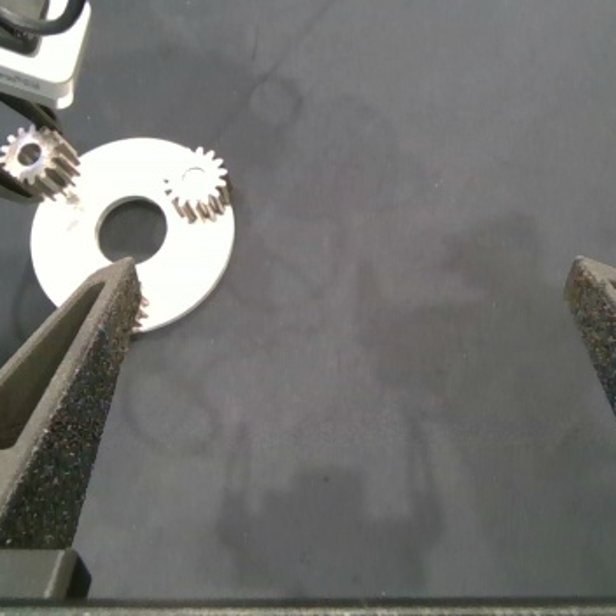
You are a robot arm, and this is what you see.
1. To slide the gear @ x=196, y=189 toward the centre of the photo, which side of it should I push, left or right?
left
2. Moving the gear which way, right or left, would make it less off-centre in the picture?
right
